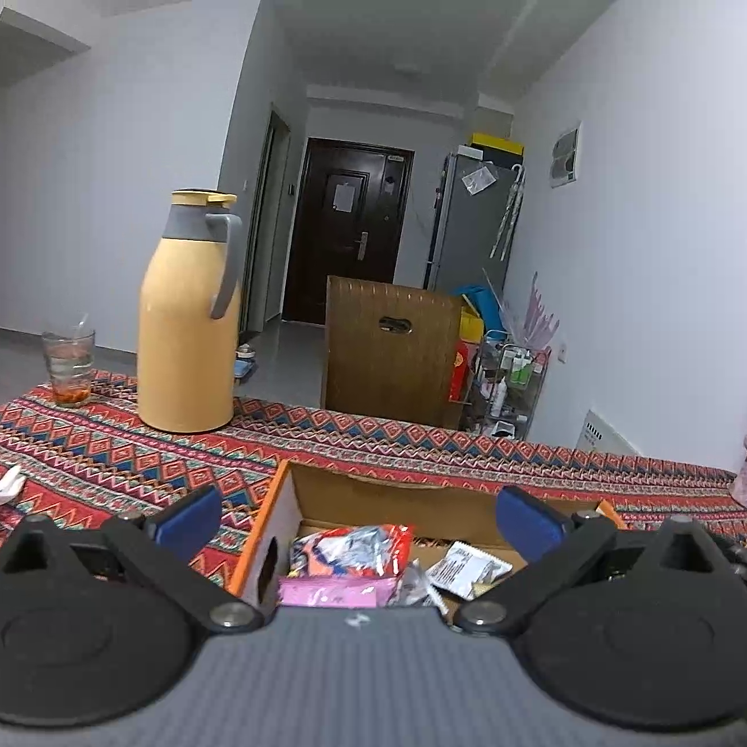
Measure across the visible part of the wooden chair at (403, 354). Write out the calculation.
Physical span ~ 38.1 cm
Endpoints: (326, 343), (458, 362)
Span in the image = sqrt((458 - 326)**2 + (362 - 343)**2) = 133 px
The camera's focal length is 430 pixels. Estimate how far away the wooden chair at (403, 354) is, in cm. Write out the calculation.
Depth = focal length * physical span / span in the image = 430 * 38.1 / 133 = 123.2 cm
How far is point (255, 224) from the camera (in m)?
3.399
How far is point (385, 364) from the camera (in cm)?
116.1
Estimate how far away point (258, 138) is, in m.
2.843
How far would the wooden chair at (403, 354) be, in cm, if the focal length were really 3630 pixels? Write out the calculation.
Depth = focal length * physical span / span in the image = 3630 * 38.1 / 133 = 1039.9 cm
